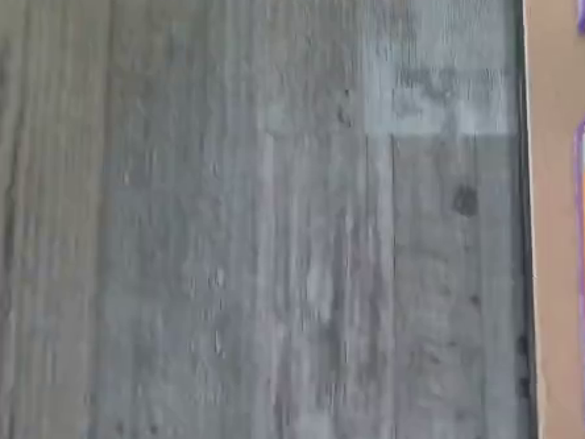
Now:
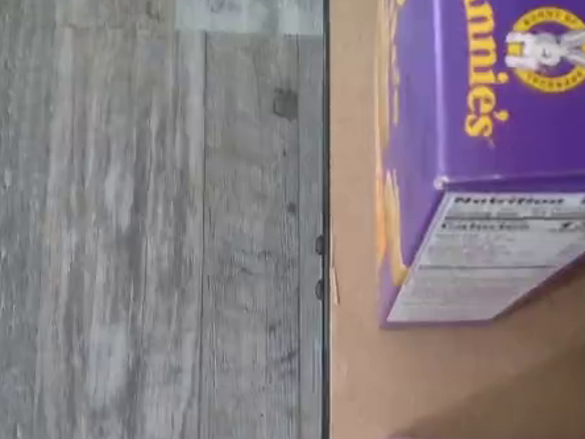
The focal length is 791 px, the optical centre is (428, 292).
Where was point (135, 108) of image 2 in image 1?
[331, 210]
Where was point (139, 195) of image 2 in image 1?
[337, 291]
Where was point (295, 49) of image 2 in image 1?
[472, 148]
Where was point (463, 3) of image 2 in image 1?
out of view
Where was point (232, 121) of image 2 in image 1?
[418, 220]
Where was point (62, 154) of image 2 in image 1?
[268, 255]
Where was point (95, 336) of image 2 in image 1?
[302, 424]
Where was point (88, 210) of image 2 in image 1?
[293, 306]
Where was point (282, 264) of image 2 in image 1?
[467, 354]
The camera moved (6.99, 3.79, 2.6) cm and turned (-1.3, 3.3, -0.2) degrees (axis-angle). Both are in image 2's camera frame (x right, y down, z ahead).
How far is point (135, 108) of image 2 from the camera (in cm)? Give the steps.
Match in image 1: (331, 210)
Lens distortion: small
Corrected for the turn = (331, 210) rotated by (1.3, -3.3, 0.2) degrees = (284, 191)
Disparity in x = 284 - 135 = 149 px
Pixels from centre = 284 - 428 = -144 px
Depth = (focal length * move right - pixels from centre * move ahead) / disparity = (791 * 6.99 - (-144) * 2.6) / 149 = (5529.09 - (-374.4)) / 149 = 5903.49 / 149 = 39.6 cm
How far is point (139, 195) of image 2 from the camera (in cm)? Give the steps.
Match in image 1: (337, 291)
Lens distortion: small
Corrected for the turn = (337, 291) rotated by (1.3, -3.3, 0.2) degrees = (290, 273)
Disparity in x = 290 - 139 = 151 px
Pixels from centre = 290 - 428 = -138 px
Depth = (focal length * move right - pixels from centre * move ahead) / disparity = (791 * 6.99 - (-138) * 2.6) / 151 = (5529.09 - (-358.8)) / 151 = 5887.89 / 151 = 39.0 cm
